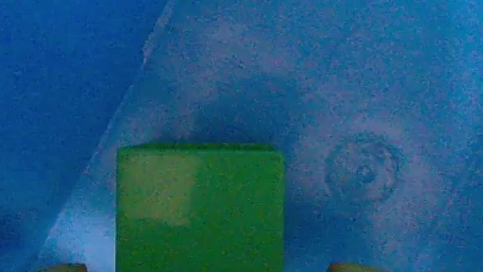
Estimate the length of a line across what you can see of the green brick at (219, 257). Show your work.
Real size ≈ 3.1 cm
Edge pixels: (115, 257), (283, 257)
Size in pixels = 283 - 115 = 168 px
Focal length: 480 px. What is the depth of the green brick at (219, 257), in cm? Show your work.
Depth = focal length * real size / size in pixels = 480 * 3.1 / 168 = 8.9 cm
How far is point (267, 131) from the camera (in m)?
0.119
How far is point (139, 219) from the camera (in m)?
0.088
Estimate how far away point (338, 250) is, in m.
0.117
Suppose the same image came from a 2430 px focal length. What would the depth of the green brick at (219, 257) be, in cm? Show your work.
Depth = focal length * real size / size in pixels = 2430 * 3.1 / 168 = 44.8 cm
